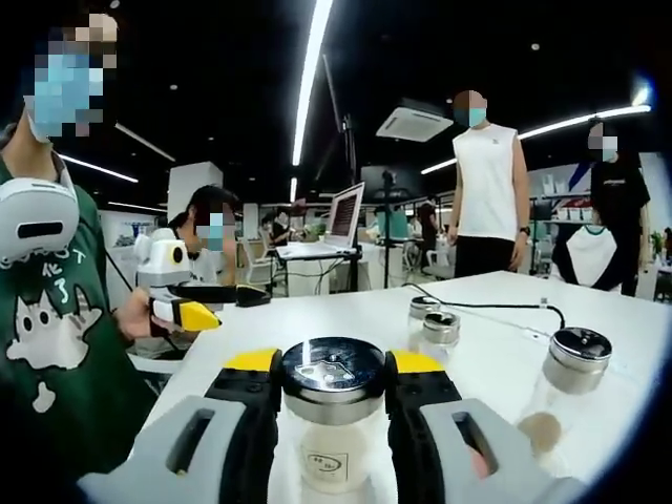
So how far away from us is the seasoning bottle at x=332, y=428 in this picture?
[a] 0.16 m
[b] 0.11 m
[c] 0.08 m
[d] 0.05 m
Answer: a
Depth check: is pixel x=457, y=217 in front of the white table at x=494, y=357 from the camera's point of view?
[a] Yes
[b] No
Answer: b
Can you see whether pixel x=495, y=313 or pixel x=253, y=228 is farther from the camera?
[a] pixel x=253, y=228
[b] pixel x=495, y=313
Answer: a
Which is farther away in this picture, pixel x=411, y=292 or pixel x=502, y=131?
[a] pixel x=502, y=131
[b] pixel x=411, y=292
Answer: a
